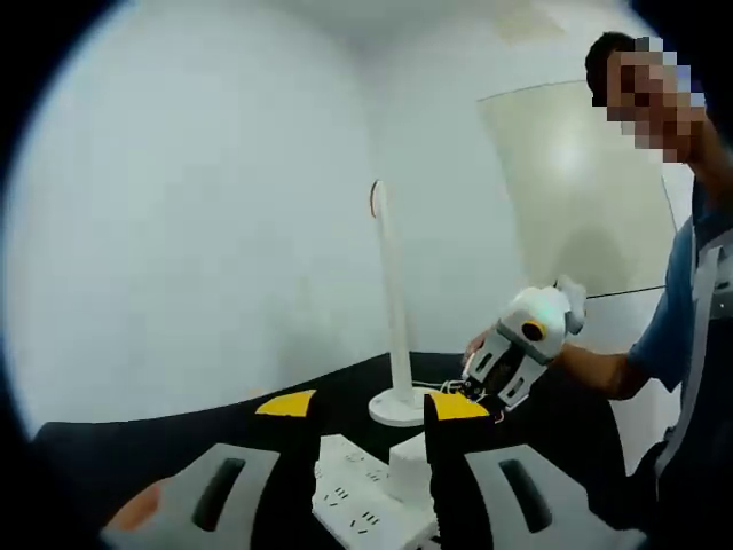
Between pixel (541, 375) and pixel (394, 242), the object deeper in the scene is pixel (394, 242).
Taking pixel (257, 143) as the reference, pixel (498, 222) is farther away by 11.1 centimeters.
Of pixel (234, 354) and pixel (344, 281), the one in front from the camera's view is pixel (234, 354).
